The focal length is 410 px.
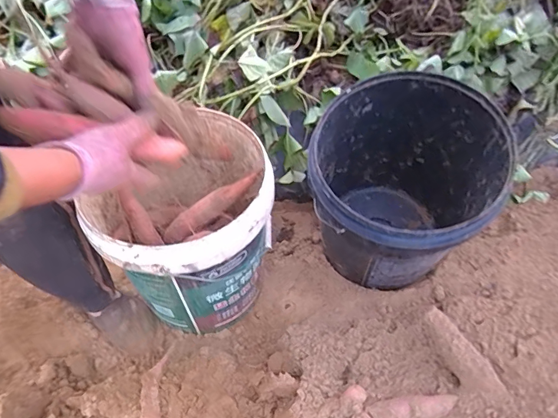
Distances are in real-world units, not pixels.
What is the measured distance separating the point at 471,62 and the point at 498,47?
0.054m

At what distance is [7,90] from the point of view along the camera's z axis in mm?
434

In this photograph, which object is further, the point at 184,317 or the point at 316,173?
the point at 184,317

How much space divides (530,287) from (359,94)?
0.522m

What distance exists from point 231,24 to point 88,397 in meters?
0.811

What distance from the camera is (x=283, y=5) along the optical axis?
97.0 cm

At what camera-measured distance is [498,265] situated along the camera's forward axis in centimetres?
88.6

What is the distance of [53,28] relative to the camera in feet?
2.961

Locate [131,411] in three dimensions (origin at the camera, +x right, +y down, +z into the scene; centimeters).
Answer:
(-25.4, 35.0, 65.9)

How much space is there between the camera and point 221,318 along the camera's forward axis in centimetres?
78.9

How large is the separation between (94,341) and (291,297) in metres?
0.422

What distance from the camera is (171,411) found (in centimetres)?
65.3

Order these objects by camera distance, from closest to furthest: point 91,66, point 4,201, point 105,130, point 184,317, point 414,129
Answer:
point 4,201
point 105,130
point 91,66
point 184,317
point 414,129

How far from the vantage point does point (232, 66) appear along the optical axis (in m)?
0.904

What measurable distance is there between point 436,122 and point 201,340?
61.6 centimetres

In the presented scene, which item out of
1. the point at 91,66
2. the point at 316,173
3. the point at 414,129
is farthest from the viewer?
the point at 414,129

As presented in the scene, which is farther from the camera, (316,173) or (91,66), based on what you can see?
(316,173)

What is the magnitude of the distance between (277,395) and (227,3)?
2.594 feet

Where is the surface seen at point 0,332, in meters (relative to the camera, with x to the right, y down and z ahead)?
(-0.612, 0.271, 0.836)

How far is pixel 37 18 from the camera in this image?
0.895m

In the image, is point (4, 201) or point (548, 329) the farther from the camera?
point (548, 329)

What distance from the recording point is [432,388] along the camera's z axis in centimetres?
66.1

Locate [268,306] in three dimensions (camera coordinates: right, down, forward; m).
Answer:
(-0.025, 0.214, 0.872)
